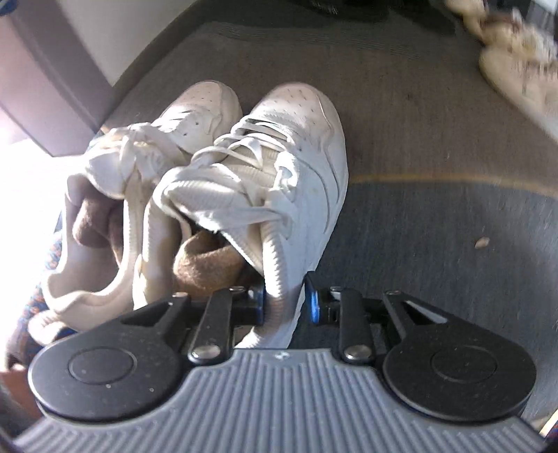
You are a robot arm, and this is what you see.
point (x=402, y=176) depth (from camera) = 254 mm
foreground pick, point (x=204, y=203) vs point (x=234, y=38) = Point (x=204, y=203)
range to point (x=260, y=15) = 422 mm
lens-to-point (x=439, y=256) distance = 219 mm
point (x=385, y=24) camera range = 374 mm
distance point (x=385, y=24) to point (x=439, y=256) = 462 mm
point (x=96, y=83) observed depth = 266 mm
